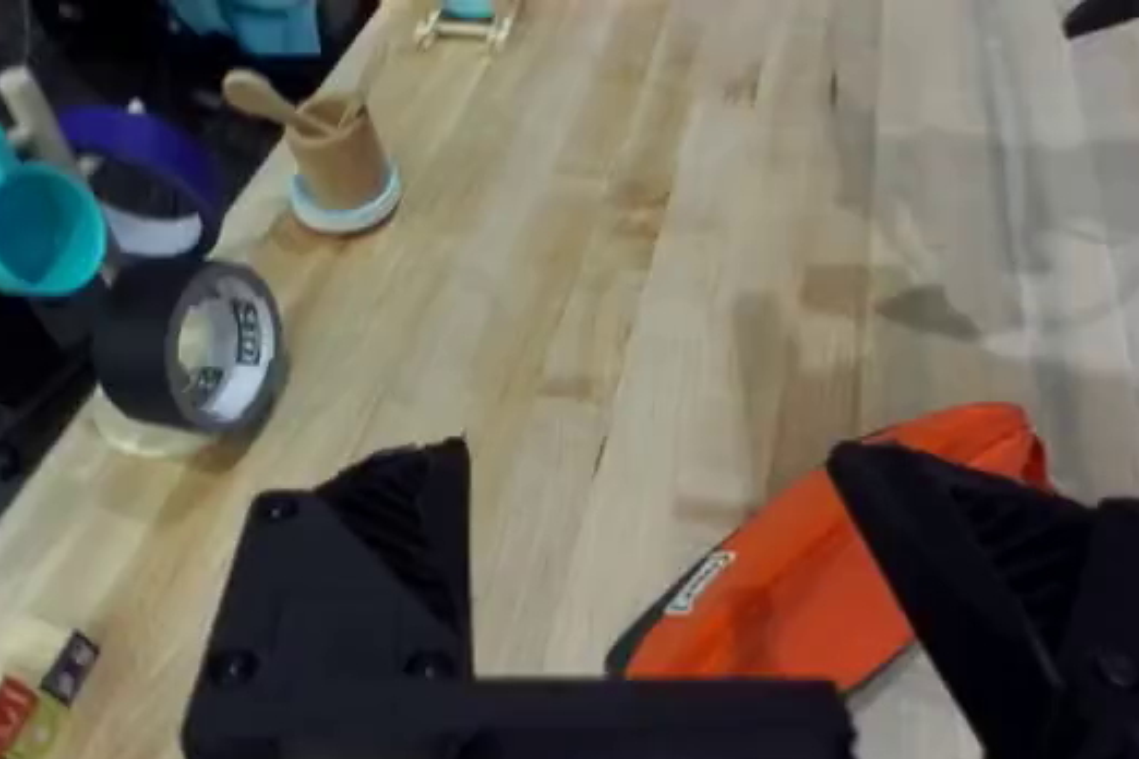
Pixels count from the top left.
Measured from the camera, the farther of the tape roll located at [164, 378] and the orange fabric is the tape roll.
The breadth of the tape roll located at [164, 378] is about 10.2cm.
